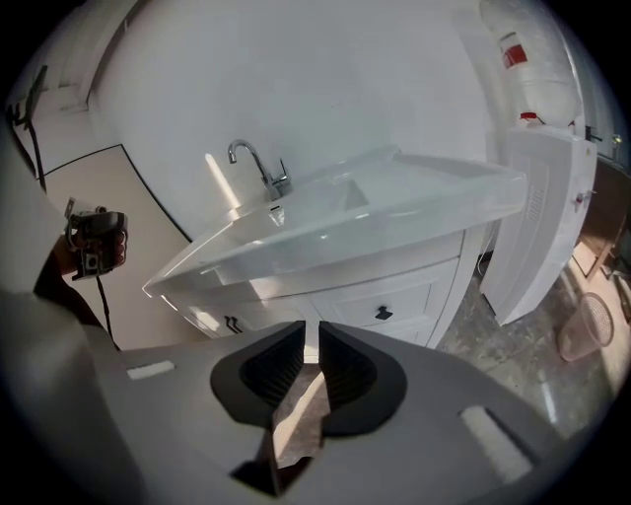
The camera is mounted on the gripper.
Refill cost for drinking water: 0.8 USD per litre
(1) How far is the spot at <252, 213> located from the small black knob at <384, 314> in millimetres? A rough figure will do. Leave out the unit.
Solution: 593
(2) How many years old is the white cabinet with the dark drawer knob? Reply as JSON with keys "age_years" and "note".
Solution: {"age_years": null, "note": "The cabinet's age can't be told from the photo."}
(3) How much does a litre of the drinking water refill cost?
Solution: The refill costs 0.8 USD per litre.
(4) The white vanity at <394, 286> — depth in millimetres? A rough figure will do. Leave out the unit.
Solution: 258
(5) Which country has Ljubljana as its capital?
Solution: Slovenia
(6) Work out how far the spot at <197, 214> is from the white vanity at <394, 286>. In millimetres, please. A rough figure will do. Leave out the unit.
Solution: 1031
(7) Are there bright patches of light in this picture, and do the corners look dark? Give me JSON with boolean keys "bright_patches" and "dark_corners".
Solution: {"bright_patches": true, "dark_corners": true}
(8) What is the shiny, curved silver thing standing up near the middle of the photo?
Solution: A faucet
